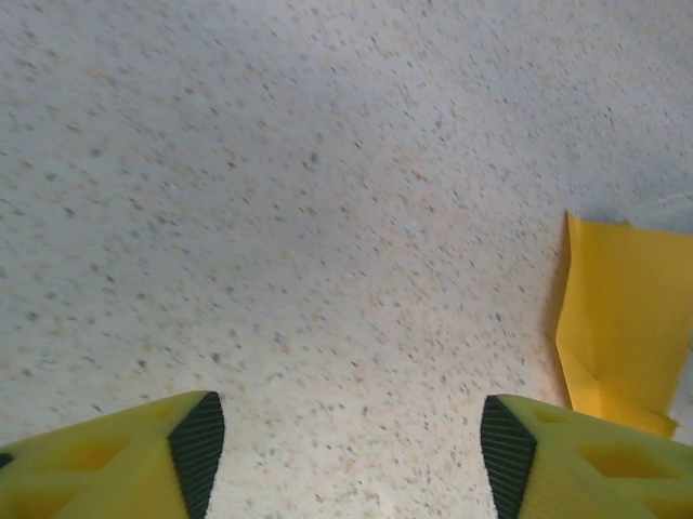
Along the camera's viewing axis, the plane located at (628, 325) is 24.7 cm out.
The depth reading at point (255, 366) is 18.0 cm.
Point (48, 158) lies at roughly 16.2 cm from the camera.
